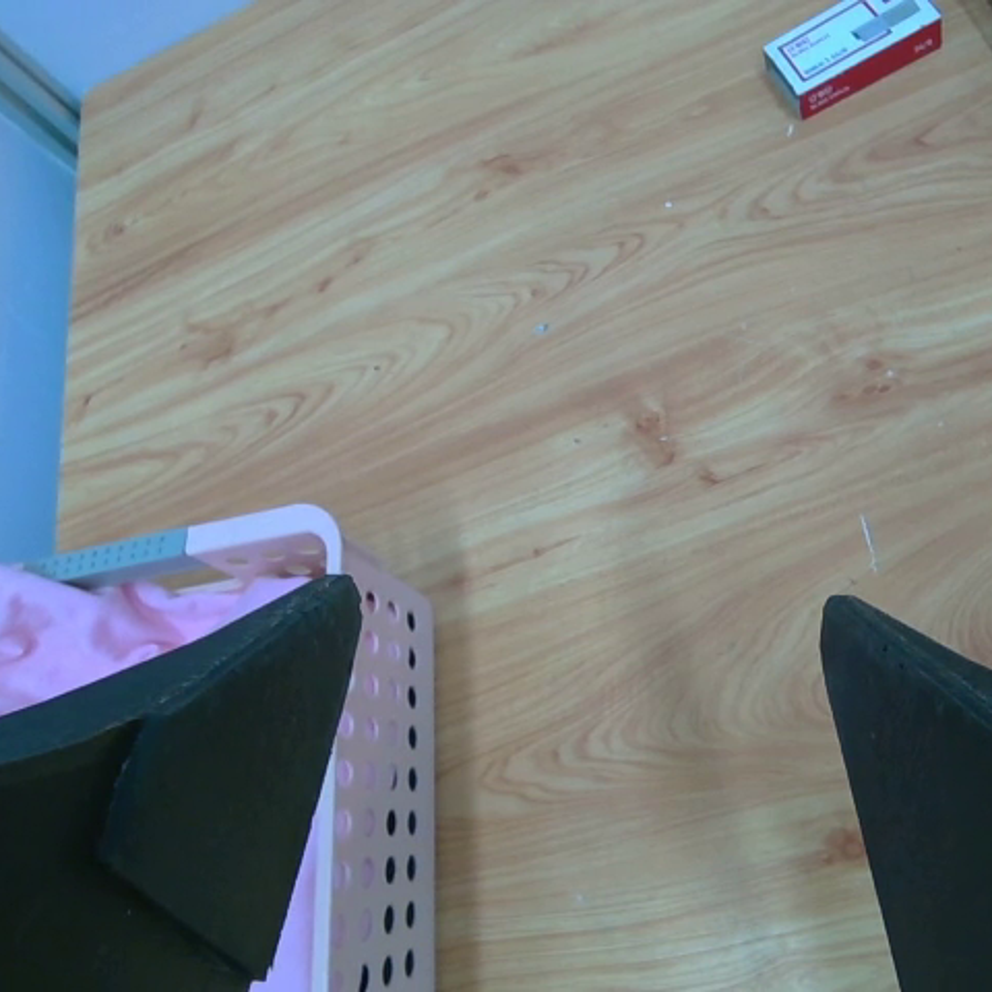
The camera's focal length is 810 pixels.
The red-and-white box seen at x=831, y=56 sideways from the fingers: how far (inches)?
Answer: Right by 4.0 in
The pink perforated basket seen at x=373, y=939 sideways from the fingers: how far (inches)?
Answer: Left by 2.6 in
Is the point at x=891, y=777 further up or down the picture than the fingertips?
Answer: Down
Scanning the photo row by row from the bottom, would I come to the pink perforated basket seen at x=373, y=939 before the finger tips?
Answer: Yes
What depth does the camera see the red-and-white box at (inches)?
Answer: 14.1 in
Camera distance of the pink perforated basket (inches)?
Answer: 9.8 in
